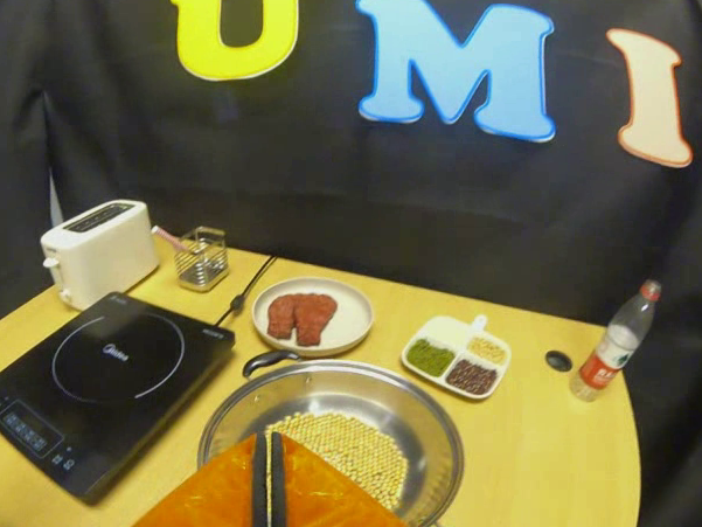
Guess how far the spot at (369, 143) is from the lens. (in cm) 66 cm.
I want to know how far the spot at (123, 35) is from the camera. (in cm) 56 cm.
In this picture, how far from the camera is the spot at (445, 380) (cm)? 50 cm.
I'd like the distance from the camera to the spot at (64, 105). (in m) 0.67 m.
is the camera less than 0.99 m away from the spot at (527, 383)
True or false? True.
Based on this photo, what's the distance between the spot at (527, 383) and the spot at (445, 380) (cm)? 15 cm.
